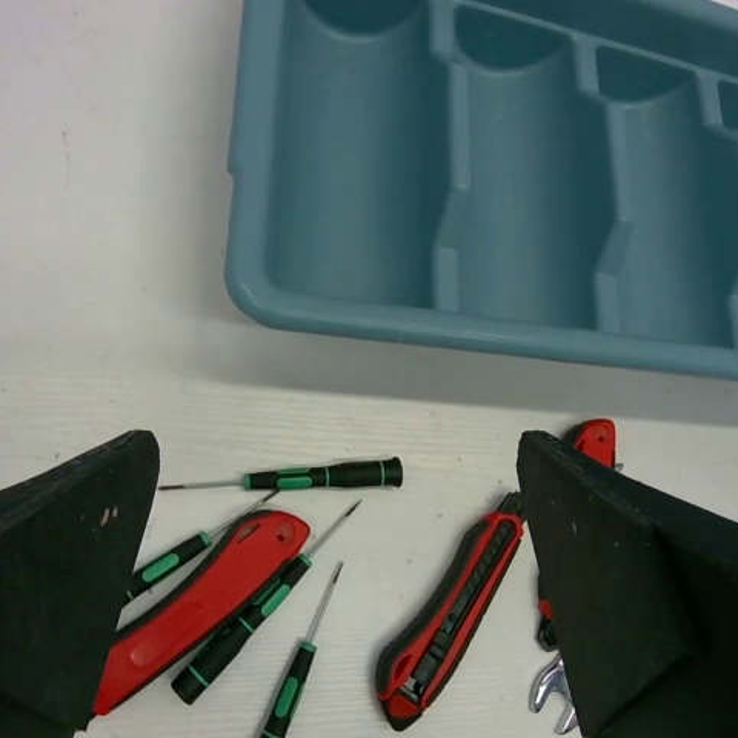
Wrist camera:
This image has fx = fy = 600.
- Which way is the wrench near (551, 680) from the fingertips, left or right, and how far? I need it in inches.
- Roughly 5 inches right for the wrench near (551, 680).
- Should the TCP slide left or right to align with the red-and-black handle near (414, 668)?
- Right!
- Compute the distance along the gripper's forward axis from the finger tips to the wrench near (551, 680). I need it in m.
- 0.01 metres.
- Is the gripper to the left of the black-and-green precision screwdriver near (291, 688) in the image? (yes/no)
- No.
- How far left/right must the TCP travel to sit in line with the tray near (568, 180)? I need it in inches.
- Estimate: 6 inches right.
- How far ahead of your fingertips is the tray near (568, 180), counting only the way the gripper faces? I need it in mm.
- 317 millimetres.
